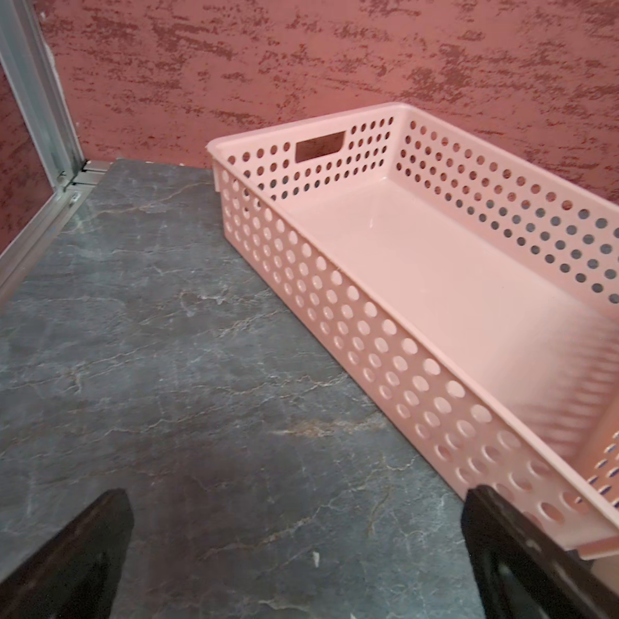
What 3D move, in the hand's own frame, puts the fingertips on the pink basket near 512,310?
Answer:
right: 18.9 cm, then down: 5.2 cm, then forward: 20.8 cm
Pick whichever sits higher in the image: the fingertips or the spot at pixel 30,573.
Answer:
the fingertips
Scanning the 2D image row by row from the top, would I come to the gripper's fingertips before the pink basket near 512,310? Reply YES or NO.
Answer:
NO
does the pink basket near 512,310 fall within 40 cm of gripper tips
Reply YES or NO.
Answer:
YES
